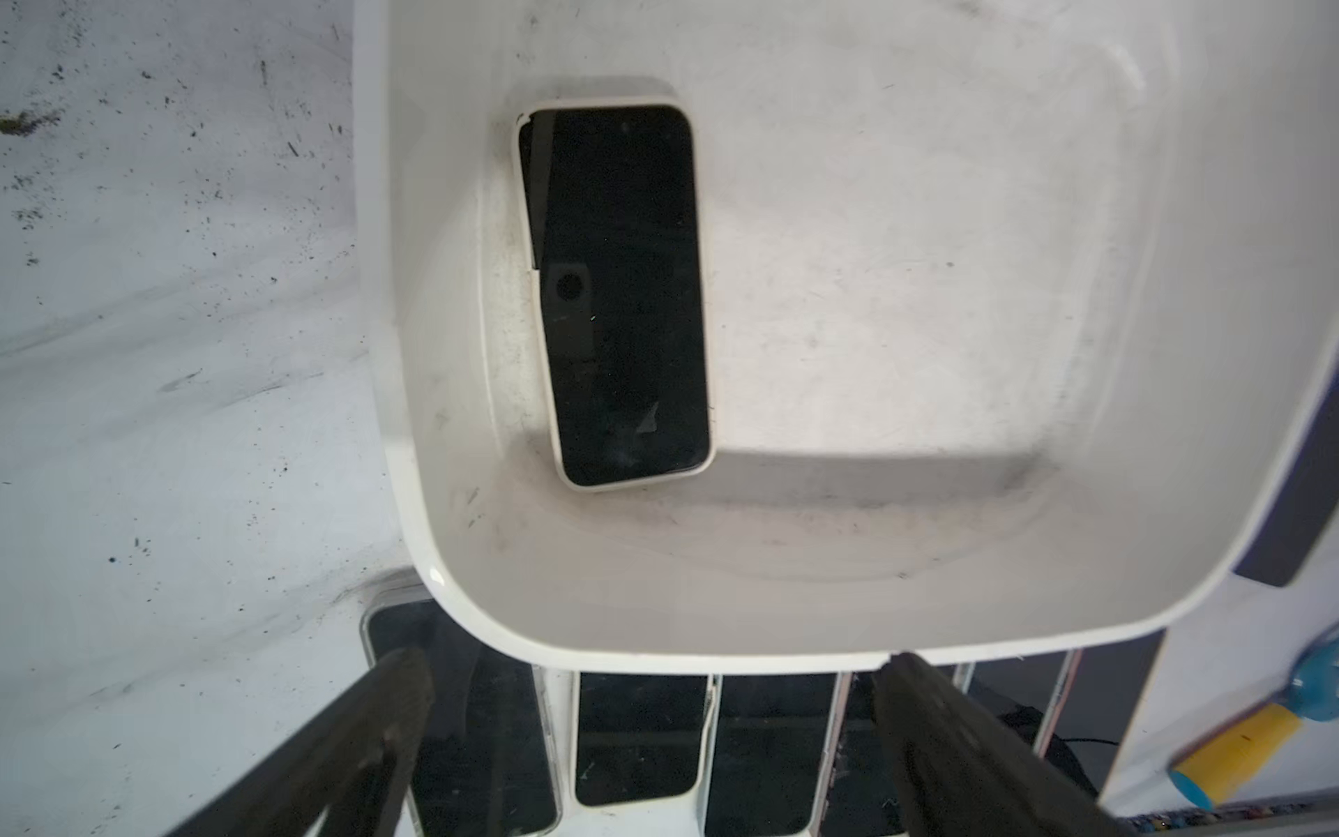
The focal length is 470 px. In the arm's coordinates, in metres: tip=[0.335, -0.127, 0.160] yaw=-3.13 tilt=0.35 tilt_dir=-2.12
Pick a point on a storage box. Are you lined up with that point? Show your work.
Storage box: at (724, 602)
Where the gripper would land: (607, 477)
Error right in the picture: about 0.043 m
Error up in the picture: about -0.038 m
Picture right, in the arm's axes = (cos(yaw), sin(yaw)) = (cos(-3.13), sin(-3.13)) = (-1.000, -0.012)
Picture up, in the arm's axes = (-sin(yaw), cos(yaw)) = (0.012, -1.000)
Move = error right * picture right + error up * picture up = 0.043 * (-1.000, -0.012) + (-0.038) * (0.012, -1.000) = (-0.043, 0.037) m
Target = tip + move = (0.335, -0.127) + (-0.043, 0.037) = (0.292, -0.090) m
Distance to move = sqrt((-0.043)^2 + 0.037^2) = 0.057 m
Lined up (within 0.02 m)? 0.057 >= 0.02, so no
